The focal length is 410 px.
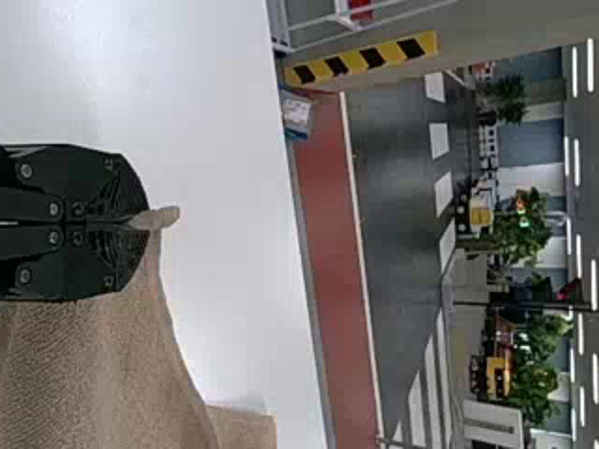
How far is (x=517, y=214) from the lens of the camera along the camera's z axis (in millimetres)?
8793

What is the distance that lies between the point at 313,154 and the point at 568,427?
12.759 m

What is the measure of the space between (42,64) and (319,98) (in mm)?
2574

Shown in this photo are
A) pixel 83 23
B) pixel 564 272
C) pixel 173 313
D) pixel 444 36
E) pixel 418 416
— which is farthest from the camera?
pixel 564 272

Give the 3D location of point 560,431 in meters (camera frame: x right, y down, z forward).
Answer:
(7.137, 5.670, 11.286)

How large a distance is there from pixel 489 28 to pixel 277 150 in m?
1.669

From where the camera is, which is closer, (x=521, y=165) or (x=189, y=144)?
(x=189, y=144)

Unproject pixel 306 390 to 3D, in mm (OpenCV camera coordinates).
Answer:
(9, 239, 586)

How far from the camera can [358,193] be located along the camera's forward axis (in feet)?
10.866

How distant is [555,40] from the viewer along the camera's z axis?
83.01 inches

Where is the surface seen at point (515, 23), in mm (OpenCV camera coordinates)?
(906, -846, 1717)

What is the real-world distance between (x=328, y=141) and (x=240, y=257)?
244.1 centimetres

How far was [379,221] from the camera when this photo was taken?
379.3 centimetres

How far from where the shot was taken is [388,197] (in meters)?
4.085

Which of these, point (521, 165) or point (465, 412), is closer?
point (465, 412)

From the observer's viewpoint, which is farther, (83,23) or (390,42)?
(390,42)

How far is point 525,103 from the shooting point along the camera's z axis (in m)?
11.995

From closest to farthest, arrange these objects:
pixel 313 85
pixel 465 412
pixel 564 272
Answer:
pixel 313 85 < pixel 465 412 < pixel 564 272

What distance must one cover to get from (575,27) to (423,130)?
13.327ft

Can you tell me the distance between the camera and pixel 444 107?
785.4 cm

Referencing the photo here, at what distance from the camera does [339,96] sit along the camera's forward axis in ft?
9.910

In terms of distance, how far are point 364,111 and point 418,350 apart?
2.954 meters

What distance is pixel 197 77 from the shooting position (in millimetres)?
408
